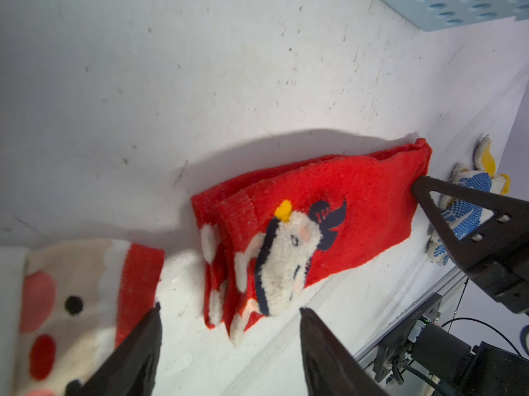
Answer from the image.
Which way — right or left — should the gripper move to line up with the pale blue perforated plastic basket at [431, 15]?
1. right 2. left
1
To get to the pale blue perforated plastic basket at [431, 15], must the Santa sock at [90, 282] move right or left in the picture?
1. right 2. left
1
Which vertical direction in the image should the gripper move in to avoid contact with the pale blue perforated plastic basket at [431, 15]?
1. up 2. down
2
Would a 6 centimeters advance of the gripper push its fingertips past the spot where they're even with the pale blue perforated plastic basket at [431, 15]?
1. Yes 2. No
2
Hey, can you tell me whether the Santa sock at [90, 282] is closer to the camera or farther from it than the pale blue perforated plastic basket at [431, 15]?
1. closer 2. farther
1
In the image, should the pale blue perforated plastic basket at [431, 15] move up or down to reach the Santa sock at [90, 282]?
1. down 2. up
1
